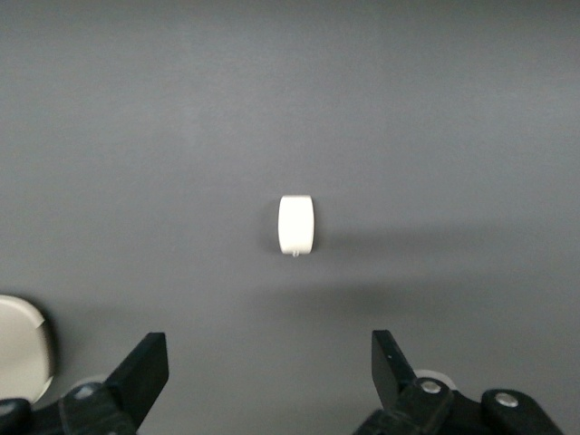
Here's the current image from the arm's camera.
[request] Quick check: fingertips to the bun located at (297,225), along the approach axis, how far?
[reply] 8.6 inches.
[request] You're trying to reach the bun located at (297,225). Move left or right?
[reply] Right.
